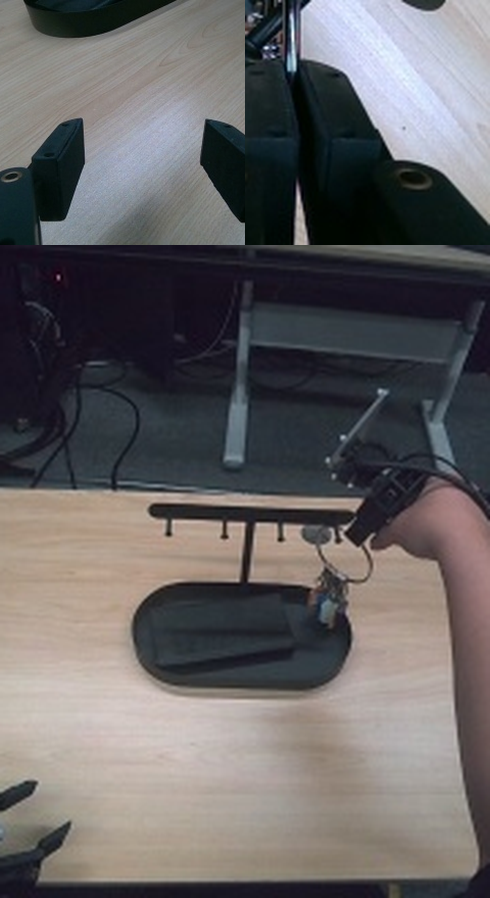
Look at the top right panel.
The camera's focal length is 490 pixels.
Of the point at (373, 87) and the point at (252, 214), the shallower in depth is the point at (252, 214).
Between the point at (359, 36) and the point at (281, 199), the lens is nearest to the point at (281, 199).
Seen from the camera, of the point at (451, 234) and the point at (417, 123) the further one is the point at (417, 123).
The camera's distance to the point at (281, 132) comes out to 80mm.
